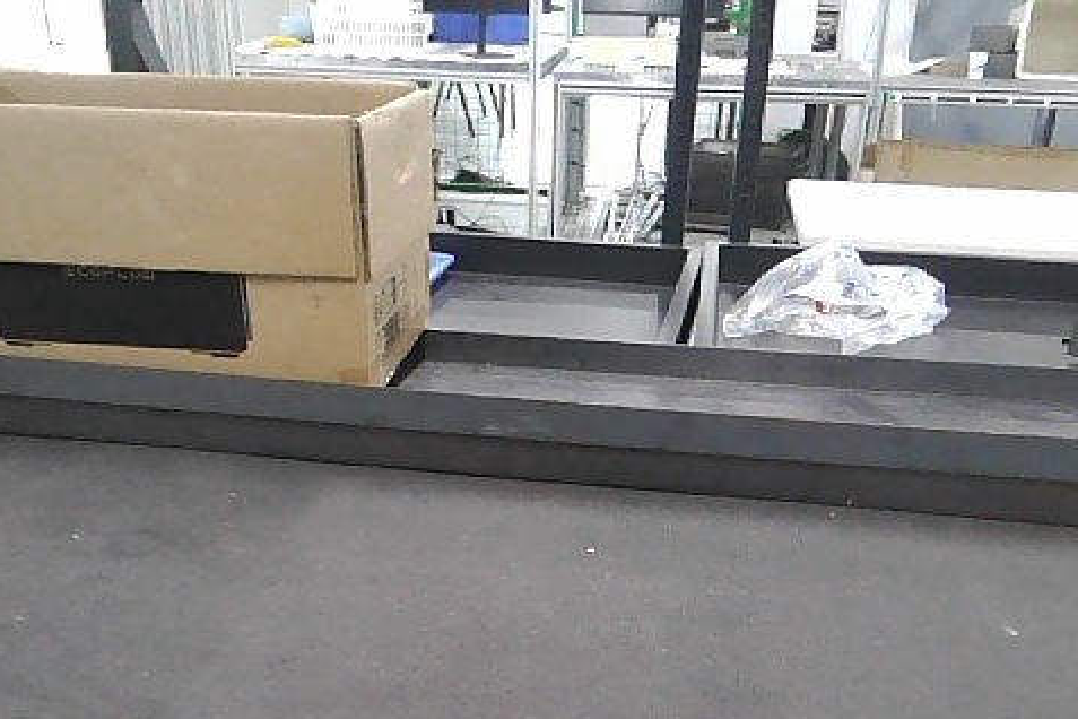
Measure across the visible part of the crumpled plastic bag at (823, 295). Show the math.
Real size ≈ 26.9 cm
Edges: (746, 290), (946, 304)
Size in pixels = √((946 - 746)² + (304 - 290)²) = 200 px
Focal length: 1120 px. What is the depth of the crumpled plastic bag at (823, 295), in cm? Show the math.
Distance = focal length × real size / size in pixels = 1120 × 26.9 / 200 = 150.6 cm
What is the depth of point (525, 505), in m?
0.949
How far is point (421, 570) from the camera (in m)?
0.853
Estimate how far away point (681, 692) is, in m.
0.725
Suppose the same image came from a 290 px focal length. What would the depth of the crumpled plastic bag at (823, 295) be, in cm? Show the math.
Distance = focal length × real size / size in pixels = 290 × 26.9 / 200 = 39.0 cm
